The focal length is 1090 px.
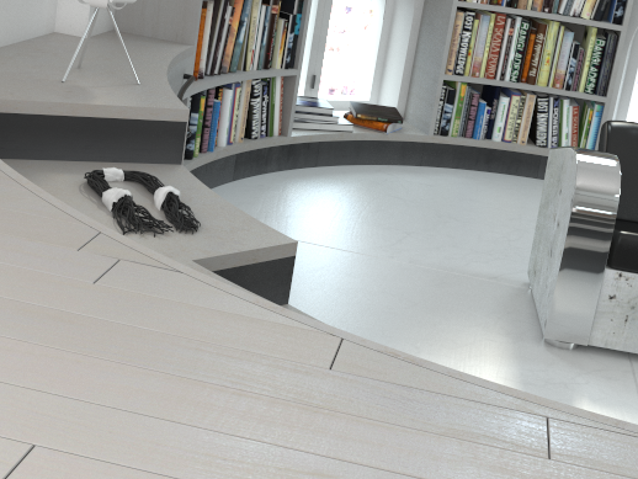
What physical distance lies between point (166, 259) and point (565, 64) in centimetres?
416

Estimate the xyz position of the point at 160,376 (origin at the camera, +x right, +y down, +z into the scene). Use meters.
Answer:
(-0.23, 0.20, 1.64)

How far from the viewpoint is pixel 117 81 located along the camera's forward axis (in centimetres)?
346

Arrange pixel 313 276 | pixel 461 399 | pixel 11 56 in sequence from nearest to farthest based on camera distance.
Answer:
1. pixel 461 399
2. pixel 11 56
3. pixel 313 276

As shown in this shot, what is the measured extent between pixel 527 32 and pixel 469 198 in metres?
1.03

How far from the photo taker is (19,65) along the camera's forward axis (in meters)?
3.46

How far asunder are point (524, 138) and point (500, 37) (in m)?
0.58

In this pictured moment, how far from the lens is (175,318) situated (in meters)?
1.84

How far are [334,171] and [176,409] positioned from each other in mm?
3967

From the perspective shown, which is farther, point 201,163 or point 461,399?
point 201,163

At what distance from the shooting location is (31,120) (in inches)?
121

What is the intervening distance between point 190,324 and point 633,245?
2.22m

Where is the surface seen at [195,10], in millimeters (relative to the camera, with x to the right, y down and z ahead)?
(-489, -903, 4257)

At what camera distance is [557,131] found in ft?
19.4

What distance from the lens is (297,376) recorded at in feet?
5.60

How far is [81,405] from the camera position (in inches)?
60.0

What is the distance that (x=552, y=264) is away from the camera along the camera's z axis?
3808 mm

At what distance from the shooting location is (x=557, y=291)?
3.69 m

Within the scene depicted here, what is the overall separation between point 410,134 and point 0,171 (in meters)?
3.55

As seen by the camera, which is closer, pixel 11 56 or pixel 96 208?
pixel 96 208

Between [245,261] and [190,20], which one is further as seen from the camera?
[190,20]

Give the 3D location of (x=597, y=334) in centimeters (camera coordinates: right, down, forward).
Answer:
(95, 32, 373)

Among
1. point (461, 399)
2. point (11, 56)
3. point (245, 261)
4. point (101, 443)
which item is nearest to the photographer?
point (101, 443)
